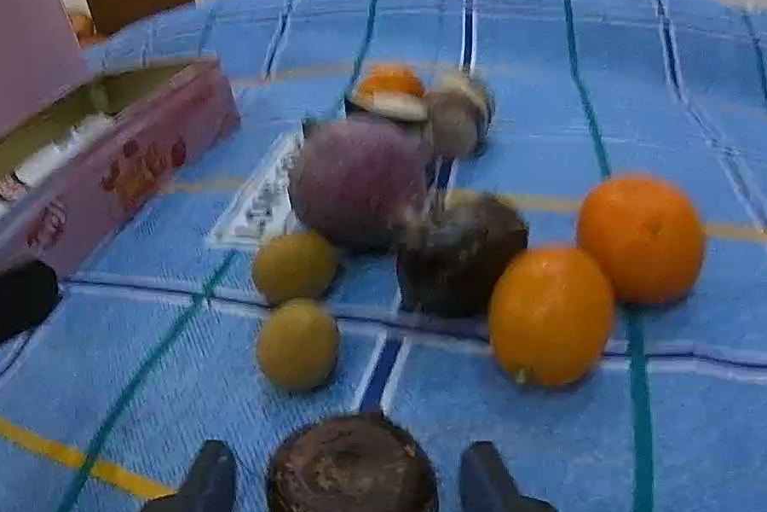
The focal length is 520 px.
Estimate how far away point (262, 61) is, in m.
0.39
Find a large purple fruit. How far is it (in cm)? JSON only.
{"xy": [360, 183], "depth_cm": 17.0}
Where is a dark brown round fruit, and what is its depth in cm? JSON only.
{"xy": [352, 498], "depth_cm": 10.4}
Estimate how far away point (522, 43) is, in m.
0.33
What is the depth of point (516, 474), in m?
0.12
